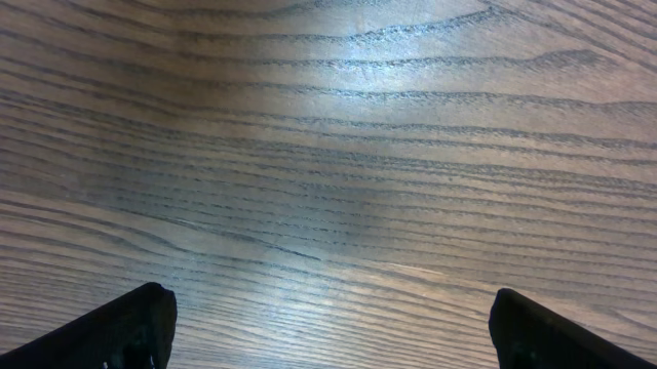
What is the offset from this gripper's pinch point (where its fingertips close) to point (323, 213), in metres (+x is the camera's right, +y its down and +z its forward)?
(-0.002, -0.021, 0.057)

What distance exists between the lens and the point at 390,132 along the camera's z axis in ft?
0.47

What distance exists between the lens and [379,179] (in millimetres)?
150

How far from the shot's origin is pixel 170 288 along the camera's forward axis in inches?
6.18

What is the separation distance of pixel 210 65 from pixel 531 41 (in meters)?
0.13

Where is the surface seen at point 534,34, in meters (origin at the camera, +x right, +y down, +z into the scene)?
(0.083, -0.062, 0.134)

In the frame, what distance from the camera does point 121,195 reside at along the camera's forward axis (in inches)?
5.42

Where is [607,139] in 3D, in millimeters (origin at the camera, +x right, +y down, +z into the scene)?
(132, -22, 157)

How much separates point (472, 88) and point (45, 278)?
0.20 metres

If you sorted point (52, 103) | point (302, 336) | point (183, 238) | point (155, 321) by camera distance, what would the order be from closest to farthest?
point (155, 321), point (52, 103), point (183, 238), point (302, 336)

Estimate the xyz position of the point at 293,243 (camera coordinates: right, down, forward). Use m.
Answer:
(-0.017, 0.027, 0.156)

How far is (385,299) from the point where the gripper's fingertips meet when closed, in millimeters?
90

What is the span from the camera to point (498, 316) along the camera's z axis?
3.64 inches

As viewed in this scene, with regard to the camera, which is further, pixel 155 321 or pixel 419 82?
pixel 419 82

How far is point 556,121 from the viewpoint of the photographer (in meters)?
0.15

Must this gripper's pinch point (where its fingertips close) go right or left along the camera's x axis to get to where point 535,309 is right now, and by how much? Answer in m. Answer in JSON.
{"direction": "right", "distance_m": 0.050}

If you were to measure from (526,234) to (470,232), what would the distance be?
0.03 meters

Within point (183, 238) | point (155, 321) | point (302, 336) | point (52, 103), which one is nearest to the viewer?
point (155, 321)

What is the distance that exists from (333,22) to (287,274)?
113 millimetres

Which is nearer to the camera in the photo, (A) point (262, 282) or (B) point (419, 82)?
(B) point (419, 82)

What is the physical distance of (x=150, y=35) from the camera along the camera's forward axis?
118 mm

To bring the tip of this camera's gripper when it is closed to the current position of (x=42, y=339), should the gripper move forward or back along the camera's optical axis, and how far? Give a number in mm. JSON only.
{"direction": "back", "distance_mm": 33}

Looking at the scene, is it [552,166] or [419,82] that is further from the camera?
[552,166]

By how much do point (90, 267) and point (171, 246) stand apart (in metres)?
0.04

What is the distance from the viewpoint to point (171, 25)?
0.12m

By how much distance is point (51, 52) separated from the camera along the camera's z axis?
0.381ft

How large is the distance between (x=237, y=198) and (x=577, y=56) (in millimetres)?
157
